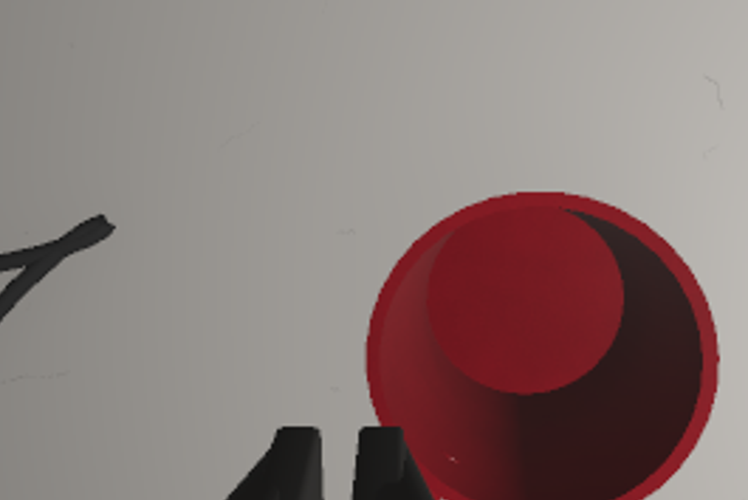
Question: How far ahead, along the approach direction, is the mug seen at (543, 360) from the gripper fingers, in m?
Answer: roughly 0.115 metres

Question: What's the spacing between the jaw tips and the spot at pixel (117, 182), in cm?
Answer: roughly 17.8 centimetres

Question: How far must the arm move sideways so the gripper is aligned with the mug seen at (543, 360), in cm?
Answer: right by 5.8 centimetres

